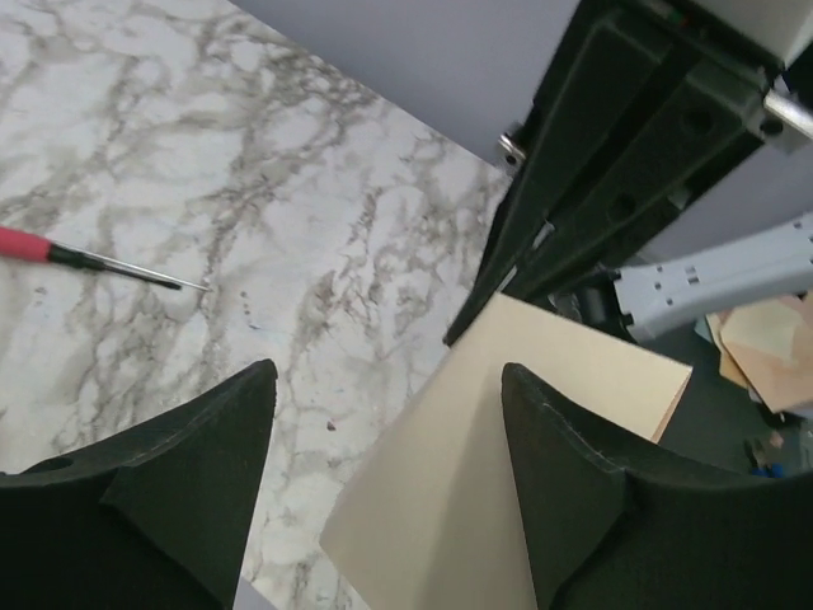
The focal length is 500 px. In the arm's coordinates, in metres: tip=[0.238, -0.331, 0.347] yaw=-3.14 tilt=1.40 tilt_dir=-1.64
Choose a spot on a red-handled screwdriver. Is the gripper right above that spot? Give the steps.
Red-handled screwdriver: pixel (18, 244)
Spot straight below the gripper: (253, 513)
Offset right in the image ≈ -0.226 m
Offset up in the image ≈ 0.194 m
Image right, in the arm's axes = (cos(yaw), sin(yaw)) = (cos(-3.14), sin(-3.14)) = (-1.000, -0.002)
Image up, in the arm's axes = (-sin(yaw), cos(yaw)) = (0.002, -1.000)
Move = offset right · image right + offset up · image up = -0.226 · (-1.000, -0.002) + 0.194 · (0.002, -1.000) = (0.226, -0.194) m
New position = tip + move = (0.238, -0.331) + (0.226, -0.194) = (0.464, -0.525) m
Length of the move = √(0.226² + (-0.194)²) = 0.298 m
Lined up (within 0.02 m)? 0.298 ≥ 0.02, so no
